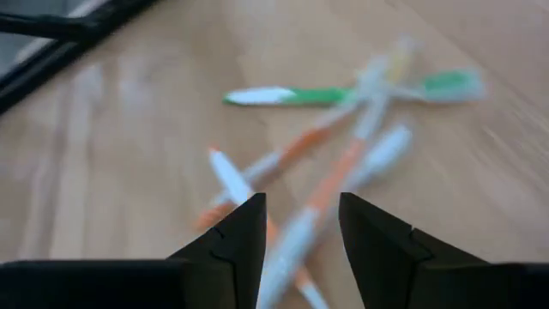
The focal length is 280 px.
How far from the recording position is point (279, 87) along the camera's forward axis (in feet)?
0.750

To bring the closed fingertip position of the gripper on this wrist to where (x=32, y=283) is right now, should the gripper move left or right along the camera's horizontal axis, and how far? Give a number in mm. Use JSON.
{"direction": "left", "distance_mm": 42}

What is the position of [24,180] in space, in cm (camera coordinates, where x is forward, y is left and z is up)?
(34.2, 31.2, -3.0)

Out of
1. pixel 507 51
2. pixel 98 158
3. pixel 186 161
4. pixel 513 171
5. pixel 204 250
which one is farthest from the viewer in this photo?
pixel 98 158

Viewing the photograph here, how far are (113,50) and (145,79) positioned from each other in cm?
12.3

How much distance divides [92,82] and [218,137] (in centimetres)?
26.5

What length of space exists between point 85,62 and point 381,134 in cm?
45.0

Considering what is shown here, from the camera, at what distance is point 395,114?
0.575 ft

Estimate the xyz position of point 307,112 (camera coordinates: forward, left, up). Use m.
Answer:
(0.205, -0.023, 0.032)

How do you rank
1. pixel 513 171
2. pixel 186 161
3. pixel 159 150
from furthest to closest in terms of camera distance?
pixel 159 150 → pixel 186 161 → pixel 513 171

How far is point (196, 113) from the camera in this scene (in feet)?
0.845

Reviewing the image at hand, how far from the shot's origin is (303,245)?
6.28 inches

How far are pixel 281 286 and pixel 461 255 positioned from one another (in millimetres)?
113

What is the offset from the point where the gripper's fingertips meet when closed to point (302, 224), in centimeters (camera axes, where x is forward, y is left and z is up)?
(5.5, -0.5, -2.2)

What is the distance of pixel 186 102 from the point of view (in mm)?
272

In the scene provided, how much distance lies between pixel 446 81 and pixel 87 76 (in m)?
0.441

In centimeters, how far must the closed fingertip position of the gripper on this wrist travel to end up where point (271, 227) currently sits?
7.2

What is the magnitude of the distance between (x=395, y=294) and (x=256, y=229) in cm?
3.8

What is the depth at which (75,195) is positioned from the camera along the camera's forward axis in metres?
0.284

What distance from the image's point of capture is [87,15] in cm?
42.2

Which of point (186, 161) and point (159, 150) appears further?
point (159, 150)

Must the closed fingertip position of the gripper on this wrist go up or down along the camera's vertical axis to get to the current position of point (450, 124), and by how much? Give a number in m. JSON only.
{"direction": "up", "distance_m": 0.037}

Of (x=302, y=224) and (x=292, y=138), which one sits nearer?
(x=302, y=224)

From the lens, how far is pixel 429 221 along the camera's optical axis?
5.66 inches

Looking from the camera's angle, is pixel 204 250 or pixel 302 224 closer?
pixel 204 250

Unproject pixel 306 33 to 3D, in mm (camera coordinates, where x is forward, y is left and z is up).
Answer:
(243, -27, 108)

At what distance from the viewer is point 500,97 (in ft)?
0.508
